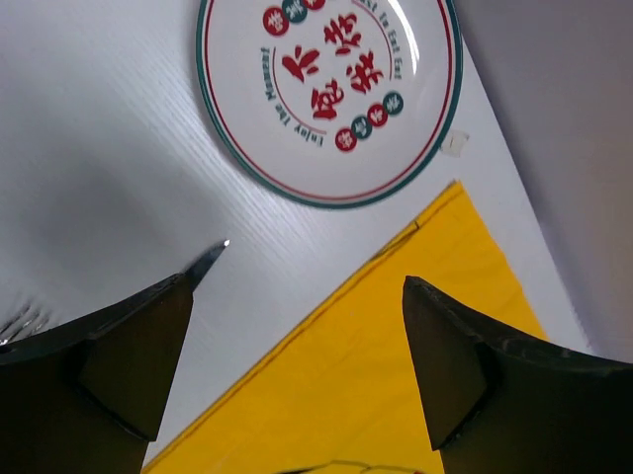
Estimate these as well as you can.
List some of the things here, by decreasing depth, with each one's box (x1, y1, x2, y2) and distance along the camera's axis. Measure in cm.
yellow cloth: [146, 184, 545, 474], 35.4 cm
white plate: [197, 0, 462, 208], 29.3 cm
metal fork: [0, 298, 57, 347], 25.3 cm

